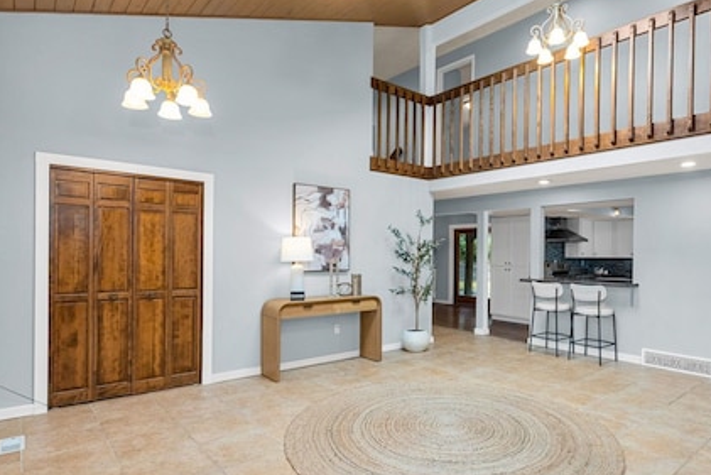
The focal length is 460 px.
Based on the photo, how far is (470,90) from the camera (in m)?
6.11

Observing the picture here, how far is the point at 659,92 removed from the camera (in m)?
5.37

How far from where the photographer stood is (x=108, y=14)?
4.49 meters

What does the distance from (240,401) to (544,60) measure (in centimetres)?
426

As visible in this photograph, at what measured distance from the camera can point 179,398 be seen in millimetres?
4424

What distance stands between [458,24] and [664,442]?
5852 millimetres

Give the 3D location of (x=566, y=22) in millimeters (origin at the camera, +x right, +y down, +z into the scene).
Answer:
(2185, -2196, 4629)

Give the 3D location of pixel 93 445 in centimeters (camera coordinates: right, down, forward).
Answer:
(-184, 148, 339)

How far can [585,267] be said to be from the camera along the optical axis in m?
8.68

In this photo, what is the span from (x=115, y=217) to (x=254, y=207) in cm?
132

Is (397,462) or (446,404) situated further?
(446,404)

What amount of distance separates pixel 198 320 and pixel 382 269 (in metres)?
2.44

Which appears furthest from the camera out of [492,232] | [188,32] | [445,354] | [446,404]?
[492,232]

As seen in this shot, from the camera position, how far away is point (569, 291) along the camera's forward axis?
6173mm

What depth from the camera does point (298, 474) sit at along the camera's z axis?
9.34 ft

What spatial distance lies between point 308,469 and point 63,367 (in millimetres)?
2618

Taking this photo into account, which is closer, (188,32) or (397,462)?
(397,462)

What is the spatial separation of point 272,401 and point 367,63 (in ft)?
14.1

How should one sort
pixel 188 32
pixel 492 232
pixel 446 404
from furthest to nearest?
pixel 492 232, pixel 188 32, pixel 446 404

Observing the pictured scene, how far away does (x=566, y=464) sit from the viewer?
281 cm

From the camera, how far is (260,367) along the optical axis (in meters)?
5.15

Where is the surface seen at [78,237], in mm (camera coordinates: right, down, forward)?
(-2431, 14, 4341)

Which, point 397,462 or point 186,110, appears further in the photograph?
point 186,110
